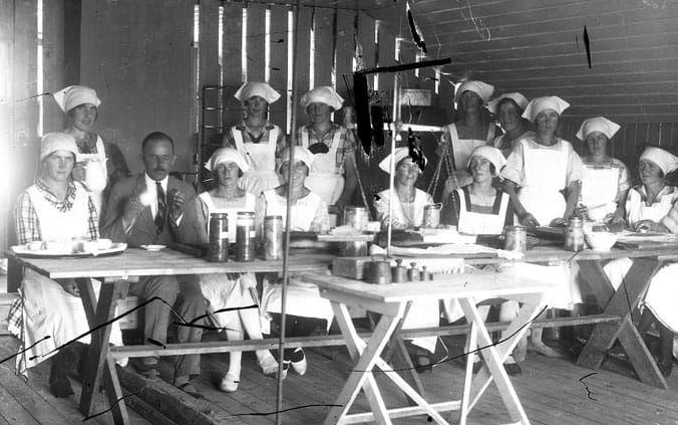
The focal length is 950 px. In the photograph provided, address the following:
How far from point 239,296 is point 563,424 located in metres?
1.85

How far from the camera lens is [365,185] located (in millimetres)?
7582

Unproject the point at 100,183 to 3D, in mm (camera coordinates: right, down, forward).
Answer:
(-1563, -191, 6234)

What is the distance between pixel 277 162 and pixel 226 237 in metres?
2.67

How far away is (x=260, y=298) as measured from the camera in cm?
542

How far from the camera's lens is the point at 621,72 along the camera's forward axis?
6.80 m

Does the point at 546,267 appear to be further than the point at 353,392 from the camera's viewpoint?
Yes

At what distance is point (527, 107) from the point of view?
6.80 meters

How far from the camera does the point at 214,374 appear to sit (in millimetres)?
5252

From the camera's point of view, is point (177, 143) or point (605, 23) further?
point (177, 143)

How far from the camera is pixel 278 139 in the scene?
710cm

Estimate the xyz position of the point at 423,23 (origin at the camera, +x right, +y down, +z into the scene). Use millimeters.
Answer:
(677, -1506, 7538)

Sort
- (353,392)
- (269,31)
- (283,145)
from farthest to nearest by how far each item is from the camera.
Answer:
(269,31) → (283,145) → (353,392)

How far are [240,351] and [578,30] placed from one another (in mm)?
3483

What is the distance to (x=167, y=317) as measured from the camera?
498 cm

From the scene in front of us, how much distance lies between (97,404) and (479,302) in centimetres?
227

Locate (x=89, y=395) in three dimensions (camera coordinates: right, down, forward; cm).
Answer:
(-114, 83, 435)

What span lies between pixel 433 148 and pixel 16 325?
161 inches

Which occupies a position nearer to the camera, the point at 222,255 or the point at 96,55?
the point at 222,255

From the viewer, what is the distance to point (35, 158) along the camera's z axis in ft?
25.0

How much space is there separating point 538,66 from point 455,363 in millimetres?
2657

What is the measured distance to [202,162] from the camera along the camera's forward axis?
817 centimetres

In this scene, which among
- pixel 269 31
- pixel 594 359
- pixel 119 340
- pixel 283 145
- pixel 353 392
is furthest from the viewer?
pixel 269 31
